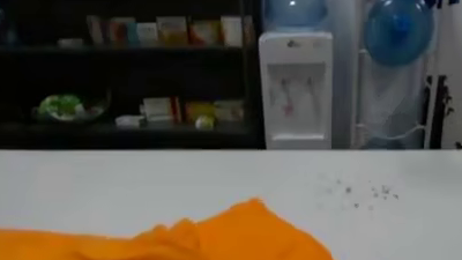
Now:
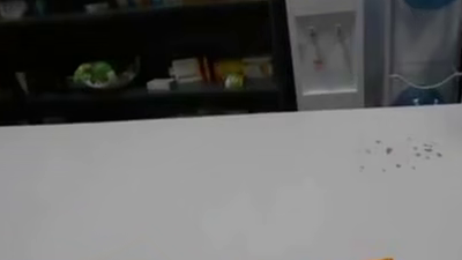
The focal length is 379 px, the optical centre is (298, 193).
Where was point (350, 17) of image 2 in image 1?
[320, 69]
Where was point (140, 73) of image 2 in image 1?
[110, 108]
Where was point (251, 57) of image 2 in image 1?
[223, 100]
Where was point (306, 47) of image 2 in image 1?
[277, 94]
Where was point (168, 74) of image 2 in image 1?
[138, 111]
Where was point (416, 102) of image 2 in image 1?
[378, 147]
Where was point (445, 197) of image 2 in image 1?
[400, 236]
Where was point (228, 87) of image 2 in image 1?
[198, 127]
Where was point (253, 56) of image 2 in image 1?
[225, 99]
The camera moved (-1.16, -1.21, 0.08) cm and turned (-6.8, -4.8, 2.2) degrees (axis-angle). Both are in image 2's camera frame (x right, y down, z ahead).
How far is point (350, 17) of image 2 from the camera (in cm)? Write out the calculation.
Match in image 1: (320, 69)
Lens distortion: small
Corrected for the turn = (320, 69) rotated by (6.8, 4.8, -2.2) degrees = (348, 14)
Shift in y = 14 - 17 = -3 px, too small to triangulate
Estimated depth ≈ 147.3 cm
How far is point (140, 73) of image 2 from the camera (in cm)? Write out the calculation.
Match in image 1: (110, 108)
Lens distortion: small
Corrected for the turn = (110, 108) rotated by (6.8, 4.8, -2.2) degrees = (139, 70)
Shift in y = 70 - 73 = -3 px, too small to triangulate
Estimated depth ≈ 206.8 cm
